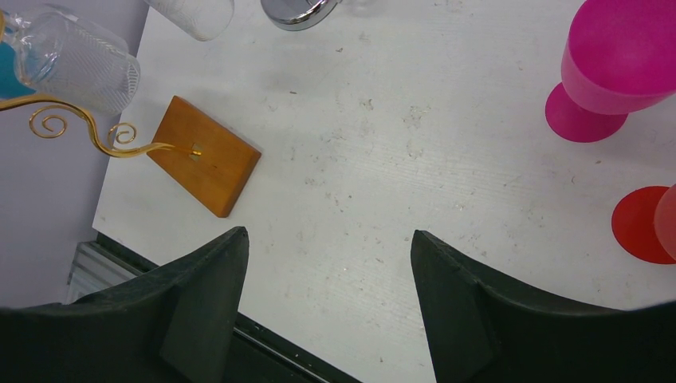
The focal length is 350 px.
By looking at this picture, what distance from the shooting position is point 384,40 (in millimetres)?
470

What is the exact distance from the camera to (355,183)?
0.470 metres

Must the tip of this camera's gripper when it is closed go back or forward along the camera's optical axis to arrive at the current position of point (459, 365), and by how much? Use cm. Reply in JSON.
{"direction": "back", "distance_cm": 5.6}

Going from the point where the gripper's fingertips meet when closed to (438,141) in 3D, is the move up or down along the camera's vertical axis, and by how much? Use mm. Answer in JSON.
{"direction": "up", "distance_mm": 79}

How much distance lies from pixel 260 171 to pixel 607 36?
43.6cm

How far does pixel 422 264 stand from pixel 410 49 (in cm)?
39.4

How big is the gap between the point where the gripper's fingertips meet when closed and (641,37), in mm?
250

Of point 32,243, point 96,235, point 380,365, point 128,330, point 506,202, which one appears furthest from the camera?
point 96,235

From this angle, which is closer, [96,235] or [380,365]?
[380,365]

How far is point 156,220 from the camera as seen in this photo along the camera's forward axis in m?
0.625

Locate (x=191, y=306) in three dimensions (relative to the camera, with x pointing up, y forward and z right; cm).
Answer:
(-3.0, 9.0, -3.7)

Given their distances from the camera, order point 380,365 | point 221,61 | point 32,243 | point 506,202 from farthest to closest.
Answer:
point 32,243
point 221,61
point 380,365
point 506,202

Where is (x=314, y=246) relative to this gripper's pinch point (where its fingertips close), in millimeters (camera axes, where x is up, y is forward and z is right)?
(-60, 338, -26)

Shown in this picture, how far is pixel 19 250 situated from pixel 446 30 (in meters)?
0.802

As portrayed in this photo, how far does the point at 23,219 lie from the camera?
616mm

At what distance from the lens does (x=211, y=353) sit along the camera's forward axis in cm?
10.5

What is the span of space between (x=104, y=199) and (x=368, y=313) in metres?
0.584

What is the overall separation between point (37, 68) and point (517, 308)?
361 millimetres

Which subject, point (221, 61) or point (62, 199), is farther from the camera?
point (62, 199)

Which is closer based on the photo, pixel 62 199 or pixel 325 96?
pixel 325 96

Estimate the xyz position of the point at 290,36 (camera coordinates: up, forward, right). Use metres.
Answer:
(0.240, 0.536, -0.070)

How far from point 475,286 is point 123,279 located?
0.723 meters

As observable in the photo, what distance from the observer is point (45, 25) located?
27.4 cm

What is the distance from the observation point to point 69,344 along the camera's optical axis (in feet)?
0.165

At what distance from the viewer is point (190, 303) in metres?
0.089

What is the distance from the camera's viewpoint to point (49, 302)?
692 millimetres

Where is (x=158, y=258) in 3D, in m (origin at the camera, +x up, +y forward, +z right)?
(-0.122, 0.617, -0.318)
